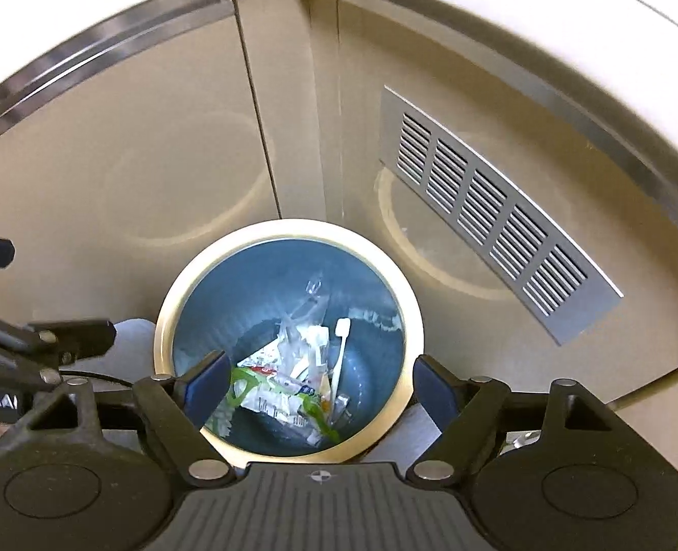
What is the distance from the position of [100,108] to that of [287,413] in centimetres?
42.8

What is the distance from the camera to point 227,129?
33.9cm

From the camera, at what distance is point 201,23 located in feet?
0.782

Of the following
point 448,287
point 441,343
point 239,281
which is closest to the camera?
point 448,287

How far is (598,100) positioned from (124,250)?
1.378 feet

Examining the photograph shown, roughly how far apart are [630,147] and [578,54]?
0.164ft

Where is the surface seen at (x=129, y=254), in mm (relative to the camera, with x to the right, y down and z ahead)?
(-227, -22, 372)

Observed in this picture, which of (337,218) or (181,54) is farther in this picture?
(337,218)

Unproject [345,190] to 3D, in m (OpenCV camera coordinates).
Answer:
(0.008, -0.099, 0.443)

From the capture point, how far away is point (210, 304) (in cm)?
46.6

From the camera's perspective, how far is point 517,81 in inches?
6.66

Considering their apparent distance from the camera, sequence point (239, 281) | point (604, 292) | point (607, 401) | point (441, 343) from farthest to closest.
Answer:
point (239, 281)
point (441, 343)
point (607, 401)
point (604, 292)

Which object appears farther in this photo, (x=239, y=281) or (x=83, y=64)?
(x=239, y=281)

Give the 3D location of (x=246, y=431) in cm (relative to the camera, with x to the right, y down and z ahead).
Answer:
(-13.0, 22.3, 50.2)

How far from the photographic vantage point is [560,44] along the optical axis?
118 mm

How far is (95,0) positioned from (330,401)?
1.679 ft

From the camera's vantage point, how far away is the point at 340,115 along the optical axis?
35.6 cm

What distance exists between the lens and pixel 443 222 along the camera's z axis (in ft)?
1.015

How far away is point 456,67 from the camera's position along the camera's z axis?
200 millimetres

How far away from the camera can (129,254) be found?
0.371m

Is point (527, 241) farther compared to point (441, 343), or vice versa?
point (441, 343)

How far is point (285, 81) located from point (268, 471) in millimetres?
357

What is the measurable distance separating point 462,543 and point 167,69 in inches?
13.00
